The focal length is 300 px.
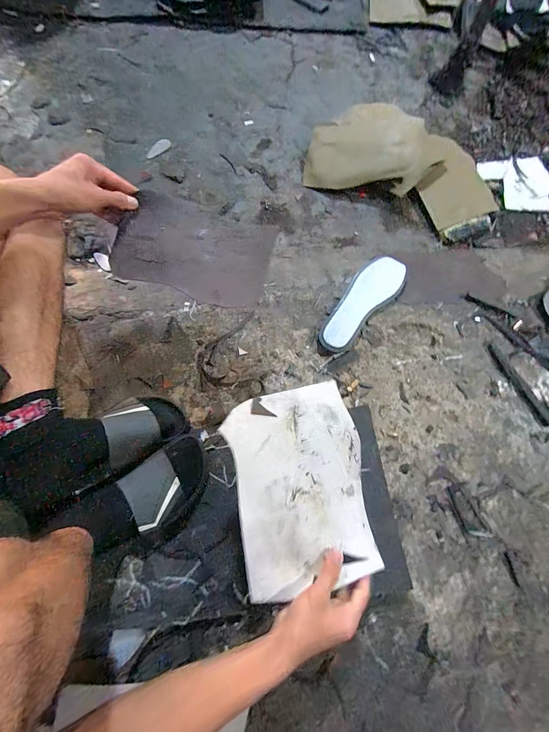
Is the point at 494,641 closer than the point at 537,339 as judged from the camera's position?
Yes

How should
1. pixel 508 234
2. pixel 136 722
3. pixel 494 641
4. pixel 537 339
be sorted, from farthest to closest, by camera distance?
pixel 508 234 → pixel 537 339 → pixel 494 641 → pixel 136 722

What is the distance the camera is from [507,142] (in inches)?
32.15

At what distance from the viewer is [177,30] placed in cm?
88.4

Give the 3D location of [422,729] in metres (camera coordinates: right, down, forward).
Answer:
(0.219, 0.539, 0.449)

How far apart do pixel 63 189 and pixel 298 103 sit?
2.526 ft

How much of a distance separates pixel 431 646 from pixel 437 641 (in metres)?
0.013

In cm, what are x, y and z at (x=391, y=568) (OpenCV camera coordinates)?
(19.4, 33.7, 50.3)

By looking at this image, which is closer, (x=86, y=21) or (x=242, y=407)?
(x=242, y=407)

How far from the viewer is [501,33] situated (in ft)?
2.799

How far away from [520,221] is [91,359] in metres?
1.033

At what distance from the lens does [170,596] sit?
46.7 cm

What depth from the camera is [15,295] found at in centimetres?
41.8

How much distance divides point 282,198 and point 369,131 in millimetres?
265

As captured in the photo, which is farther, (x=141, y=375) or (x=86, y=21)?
(x=86, y=21)

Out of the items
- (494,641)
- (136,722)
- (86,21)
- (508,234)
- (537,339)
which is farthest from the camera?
(86,21)

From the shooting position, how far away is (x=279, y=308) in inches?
24.84

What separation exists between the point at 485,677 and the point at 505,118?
1.251m

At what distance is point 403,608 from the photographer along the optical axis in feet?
1.576

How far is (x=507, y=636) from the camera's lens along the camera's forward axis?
1.531ft

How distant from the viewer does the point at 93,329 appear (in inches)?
23.48

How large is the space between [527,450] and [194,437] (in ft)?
1.968

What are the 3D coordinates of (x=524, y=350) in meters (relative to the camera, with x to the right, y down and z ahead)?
(0.493, -0.031, 0.596)
